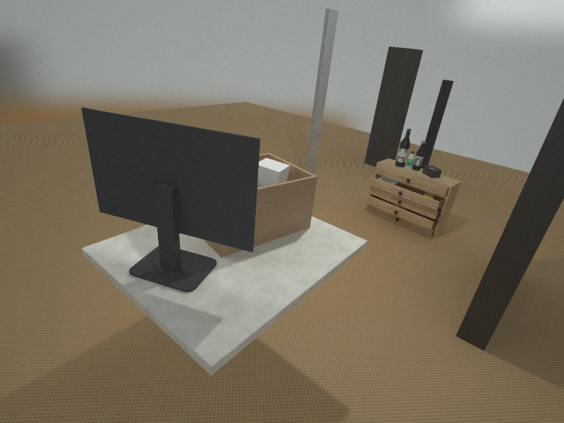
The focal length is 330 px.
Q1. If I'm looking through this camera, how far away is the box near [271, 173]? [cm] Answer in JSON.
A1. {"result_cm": 121.3}

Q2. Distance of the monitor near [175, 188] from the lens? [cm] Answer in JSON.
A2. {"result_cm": 89.4}

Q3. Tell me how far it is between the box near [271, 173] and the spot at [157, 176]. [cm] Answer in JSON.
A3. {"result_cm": 43.1}

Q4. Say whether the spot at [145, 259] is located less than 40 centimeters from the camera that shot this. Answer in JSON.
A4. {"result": false}

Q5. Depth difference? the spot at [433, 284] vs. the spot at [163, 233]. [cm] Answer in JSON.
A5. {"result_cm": 114.0}

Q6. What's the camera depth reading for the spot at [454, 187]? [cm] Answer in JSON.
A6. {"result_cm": 246.0}

